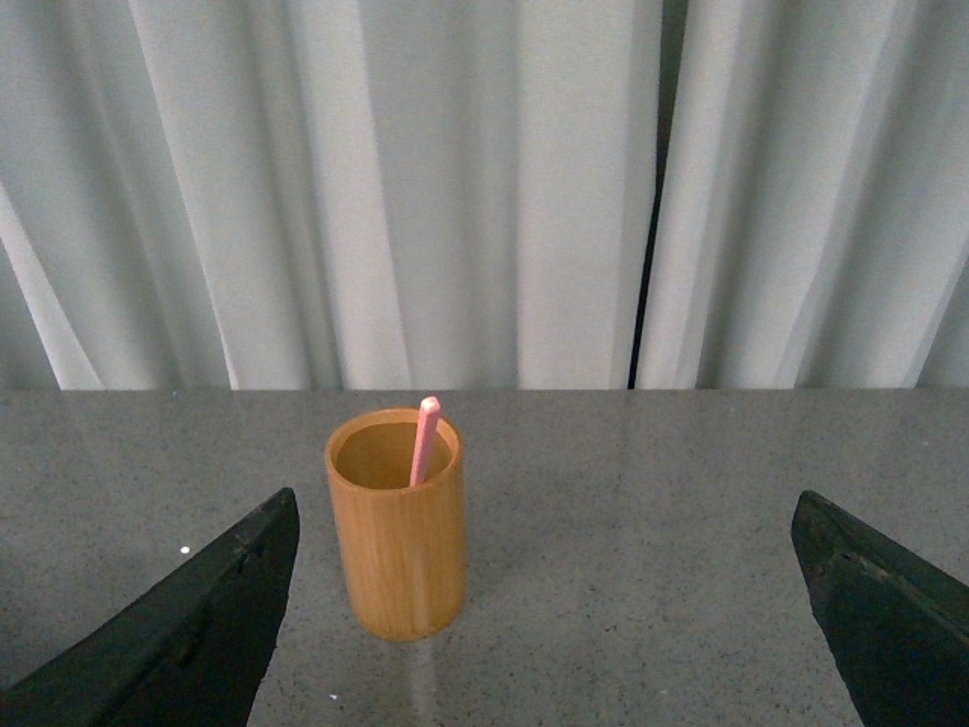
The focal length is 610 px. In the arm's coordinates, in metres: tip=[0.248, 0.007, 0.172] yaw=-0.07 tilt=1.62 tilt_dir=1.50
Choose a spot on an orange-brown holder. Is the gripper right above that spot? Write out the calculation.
Orange-brown holder: at (398, 530)
Where the gripper would land: below the image
Offset right in the image: about -0.062 m
Offset up in the image: about 0.183 m
Image right, in the arm's axes = (cos(yaw), sin(yaw)) = (cos(-0.07), sin(-0.07)) = (0.998, -0.070)
Image up, in the arm's axes = (-sin(yaw), cos(yaw)) = (0.070, 0.998)
Move = offset right * image right + offset up * image up = -0.062 * (0.998, -0.070) + 0.183 * (0.070, 0.998) = (-0.049, 0.187) m
Goal = tip + move = (0.248, 0.007) + (-0.049, 0.187) = (0.199, 0.194) m
Length of the move = sqrt((-0.049)^2 + 0.187^2) = 0.193 m
Lined up (within 0.02 m)? 0.193 >= 0.02, so no
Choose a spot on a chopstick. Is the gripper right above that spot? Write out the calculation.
Chopstick: at (423, 438)
Where the gripper would land: below the image
Offset right in the image: about -0.040 m
Offset up in the image: about 0.163 m
Image right, in the arm's axes = (cos(yaw), sin(yaw)) = (cos(-0.07), sin(-0.07)) = (0.998, -0.070)
Image up, in the arm's axes = (-sin(yaw), cos(yaw)) = (0.070, 0.998)
Move = offset right * image right + offset up * image up = -0.040 * (0.998, -0.070) + 0.163 * (0.070, 0.998) = (-0.029, 0.165) m
Goal = tip + move = (0.248, 0.007) + (-0.029, 0.165) = (0.219, 0.172) m
Length of the move = sqrt((-0.029)^2 + 0.165^2) = 0.168 m
Lined up (within 0.02 m)? 0.168 >= 0.02, so no
